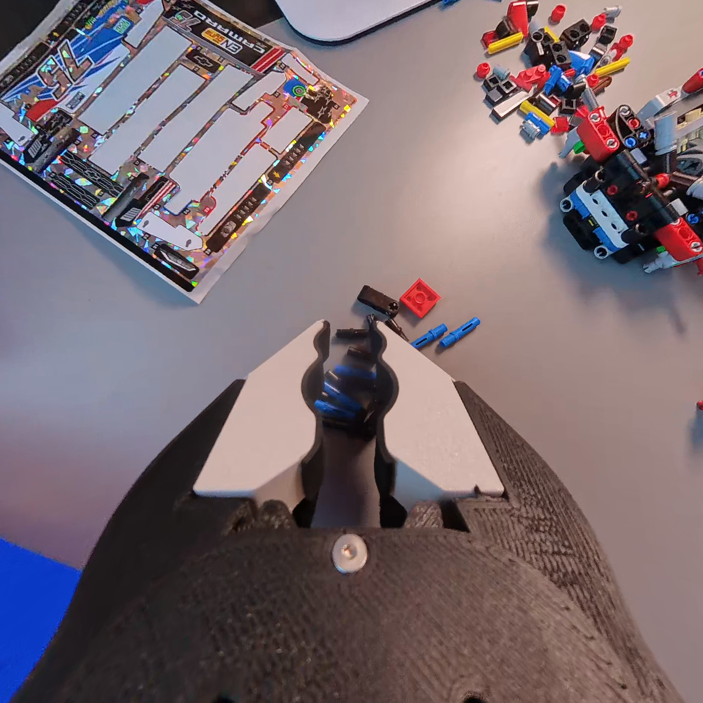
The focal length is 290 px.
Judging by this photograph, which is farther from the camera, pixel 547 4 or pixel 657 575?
pixel 547 4

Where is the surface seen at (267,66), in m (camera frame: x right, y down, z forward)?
(-0.052, -0.177, 0.183)

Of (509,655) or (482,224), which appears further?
(482,224)

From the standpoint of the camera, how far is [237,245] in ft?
0.551

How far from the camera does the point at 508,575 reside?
48 millimetres

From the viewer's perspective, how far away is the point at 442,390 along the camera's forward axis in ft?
0.300

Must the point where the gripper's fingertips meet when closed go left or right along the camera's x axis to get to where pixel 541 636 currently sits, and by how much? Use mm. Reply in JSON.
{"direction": "right", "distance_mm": 27}

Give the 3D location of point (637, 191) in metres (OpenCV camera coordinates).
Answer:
(0.135, -0.076, 0.140)

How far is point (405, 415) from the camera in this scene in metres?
0.083

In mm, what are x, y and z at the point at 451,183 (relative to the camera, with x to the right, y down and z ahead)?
(59, -99, 175)

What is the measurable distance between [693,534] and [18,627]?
0.294 m

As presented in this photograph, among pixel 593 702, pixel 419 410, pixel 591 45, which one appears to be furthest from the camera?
pixel 591 45

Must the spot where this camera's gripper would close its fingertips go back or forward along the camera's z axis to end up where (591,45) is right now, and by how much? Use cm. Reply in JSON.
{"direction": "forward", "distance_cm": 3.7}

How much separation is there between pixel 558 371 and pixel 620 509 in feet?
0.241

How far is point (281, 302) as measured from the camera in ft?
0.538

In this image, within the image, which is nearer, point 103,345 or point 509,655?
point 509,655

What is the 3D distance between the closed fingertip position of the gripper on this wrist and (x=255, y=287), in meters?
0.059

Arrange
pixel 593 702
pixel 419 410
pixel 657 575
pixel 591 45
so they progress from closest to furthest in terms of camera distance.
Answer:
pixel 593 702, pixel 419 410, pixel 657 575, pixel 591 45

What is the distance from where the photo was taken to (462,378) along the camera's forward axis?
6.23 inches

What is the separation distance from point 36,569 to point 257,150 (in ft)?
0.782

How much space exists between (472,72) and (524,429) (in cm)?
22.0

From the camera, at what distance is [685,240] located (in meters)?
0.140

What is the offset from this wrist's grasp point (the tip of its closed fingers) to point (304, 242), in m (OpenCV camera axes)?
(-0.027, -0.048, 0.017)

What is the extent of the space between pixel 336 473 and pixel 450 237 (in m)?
0.145

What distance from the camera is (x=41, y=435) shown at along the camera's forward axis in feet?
0.497

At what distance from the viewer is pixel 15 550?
0.454ft

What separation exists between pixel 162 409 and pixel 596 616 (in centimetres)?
17.5
